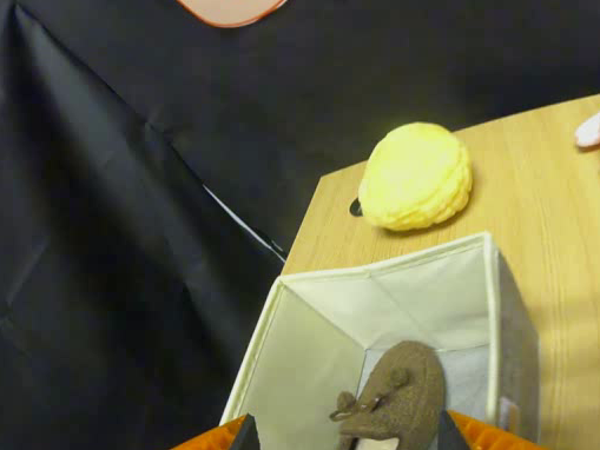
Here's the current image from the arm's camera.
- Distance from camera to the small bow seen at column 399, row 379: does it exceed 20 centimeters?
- yes
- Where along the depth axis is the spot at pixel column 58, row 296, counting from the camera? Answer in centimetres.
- ~67.6 centimeters
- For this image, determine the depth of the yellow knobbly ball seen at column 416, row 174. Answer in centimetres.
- ~44.5 centimeters
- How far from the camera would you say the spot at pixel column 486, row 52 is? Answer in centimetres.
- ~54.7 centimeters
